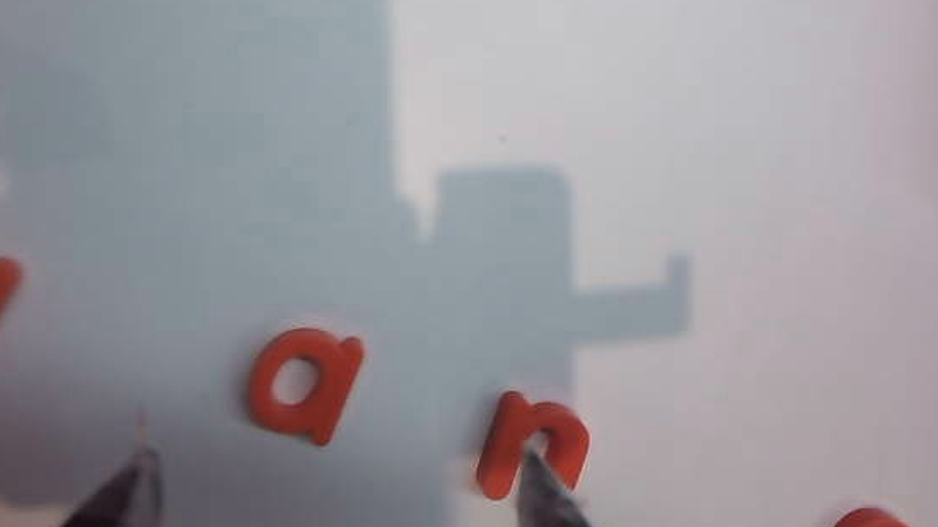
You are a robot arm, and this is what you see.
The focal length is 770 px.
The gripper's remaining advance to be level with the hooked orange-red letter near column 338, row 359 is six centimetres.
